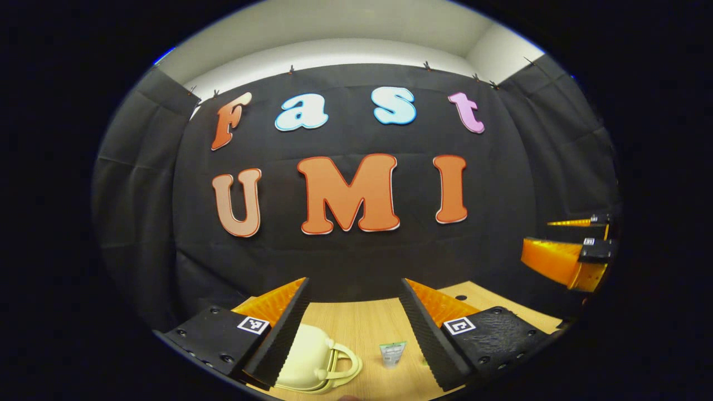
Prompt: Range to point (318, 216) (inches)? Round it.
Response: 26 in.

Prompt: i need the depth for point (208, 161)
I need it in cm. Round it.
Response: 67 cm.

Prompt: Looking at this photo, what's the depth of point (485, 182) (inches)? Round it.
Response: 26 in.

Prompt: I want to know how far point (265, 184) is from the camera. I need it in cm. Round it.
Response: 67 cm.

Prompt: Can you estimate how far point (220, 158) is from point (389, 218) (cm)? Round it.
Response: 87 cm.

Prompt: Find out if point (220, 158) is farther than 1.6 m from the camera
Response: No.

